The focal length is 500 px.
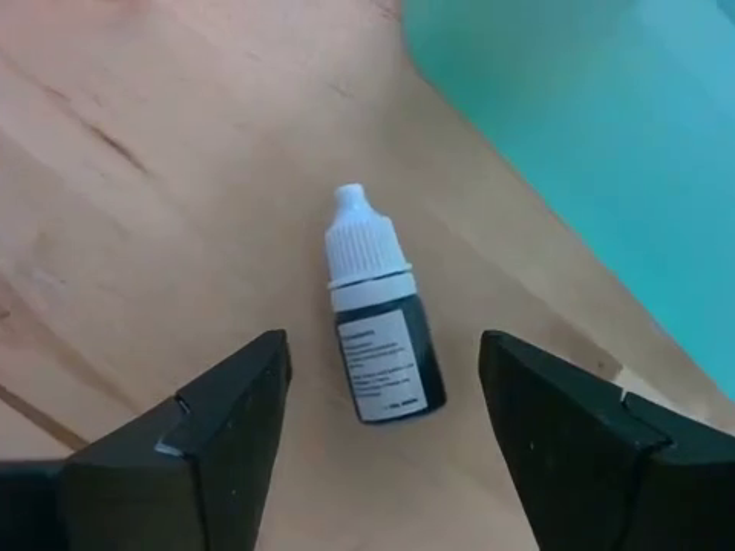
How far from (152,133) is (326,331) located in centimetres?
5.8

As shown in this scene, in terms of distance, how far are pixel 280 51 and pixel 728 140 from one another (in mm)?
115

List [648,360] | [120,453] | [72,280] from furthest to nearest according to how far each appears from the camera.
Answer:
[648,360]
[72,280]
[120,453]

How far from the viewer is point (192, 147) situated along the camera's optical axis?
0.11m

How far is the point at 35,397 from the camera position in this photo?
0.10m

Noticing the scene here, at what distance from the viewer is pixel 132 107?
10.6 centimetres

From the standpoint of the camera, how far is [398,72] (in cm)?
11.7

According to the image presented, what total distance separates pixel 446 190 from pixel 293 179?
0.04m

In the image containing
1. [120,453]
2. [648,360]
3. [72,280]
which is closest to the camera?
[120,453]

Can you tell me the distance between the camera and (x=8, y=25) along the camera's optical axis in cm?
10.3

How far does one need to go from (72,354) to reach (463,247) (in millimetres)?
88

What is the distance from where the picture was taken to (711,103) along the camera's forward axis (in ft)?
0.43

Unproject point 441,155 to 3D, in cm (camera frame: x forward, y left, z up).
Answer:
(11.7, -1.7, 2.8)

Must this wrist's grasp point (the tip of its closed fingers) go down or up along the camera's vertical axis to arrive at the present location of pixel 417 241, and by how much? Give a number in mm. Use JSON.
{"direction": "up", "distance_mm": 26}

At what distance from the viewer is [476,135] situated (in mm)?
119

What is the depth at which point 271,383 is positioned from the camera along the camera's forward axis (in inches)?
3.49

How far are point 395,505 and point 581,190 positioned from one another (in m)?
0.09

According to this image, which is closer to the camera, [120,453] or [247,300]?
[120,453]

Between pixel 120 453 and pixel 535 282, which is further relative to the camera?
pixel 535 282

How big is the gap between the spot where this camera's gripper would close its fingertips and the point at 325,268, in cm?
2.5

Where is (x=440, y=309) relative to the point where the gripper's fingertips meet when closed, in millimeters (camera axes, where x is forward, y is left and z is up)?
(5, -10, 10)

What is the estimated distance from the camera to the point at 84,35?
10.6cm

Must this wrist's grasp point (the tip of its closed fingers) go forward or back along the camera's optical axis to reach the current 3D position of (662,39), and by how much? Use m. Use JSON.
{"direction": "forward", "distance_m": 0.020}

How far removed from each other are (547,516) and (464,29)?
107mm

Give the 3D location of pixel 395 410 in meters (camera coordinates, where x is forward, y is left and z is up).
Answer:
(0.094, -0.005, -0.026)

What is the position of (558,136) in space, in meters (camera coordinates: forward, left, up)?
(0.122, -0.046, 0.034)

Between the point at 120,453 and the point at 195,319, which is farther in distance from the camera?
the point at 195,319
